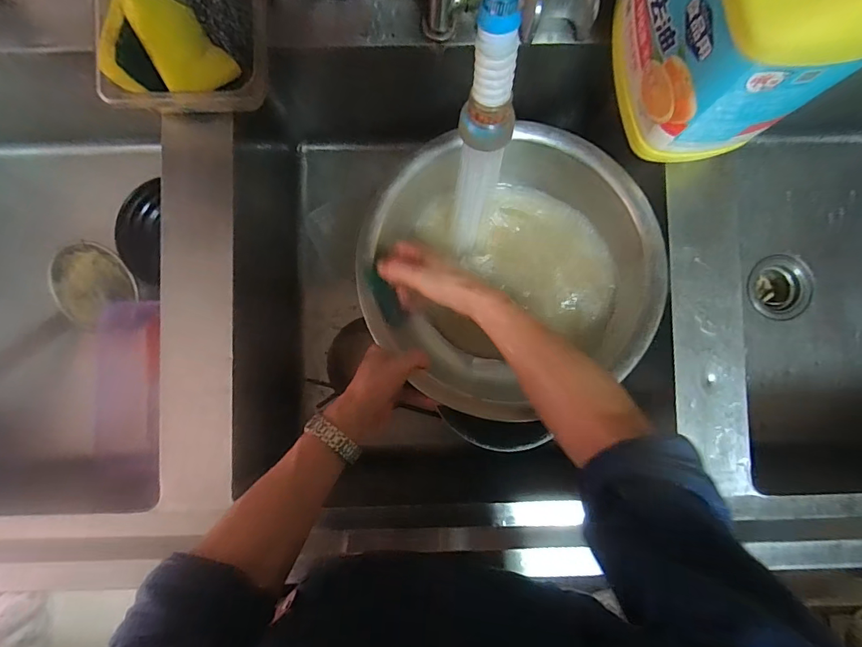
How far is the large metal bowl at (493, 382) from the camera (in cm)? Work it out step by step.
Edges: (355, 277), (669, 277)
Real size ~ 37.0 cm
Apparent size = 669 - 355 = 314 px
Focal length ~ 440 px
Depth = focal length * real size / apparent size = 440 * 37.0 / 314 = 51.8 cm
